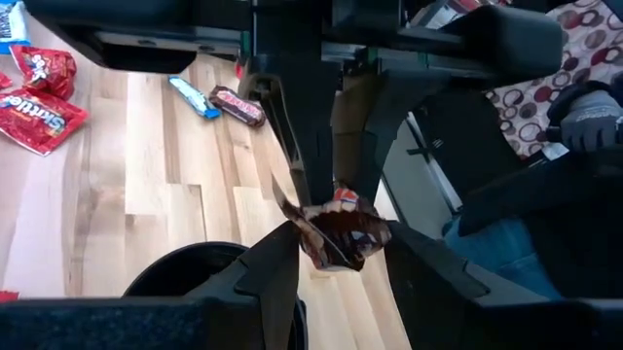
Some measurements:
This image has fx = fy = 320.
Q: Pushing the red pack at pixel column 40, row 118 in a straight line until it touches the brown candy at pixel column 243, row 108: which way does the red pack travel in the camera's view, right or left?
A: right
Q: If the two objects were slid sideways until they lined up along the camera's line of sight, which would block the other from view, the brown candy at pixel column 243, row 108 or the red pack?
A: the red pack
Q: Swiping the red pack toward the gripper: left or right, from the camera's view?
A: right
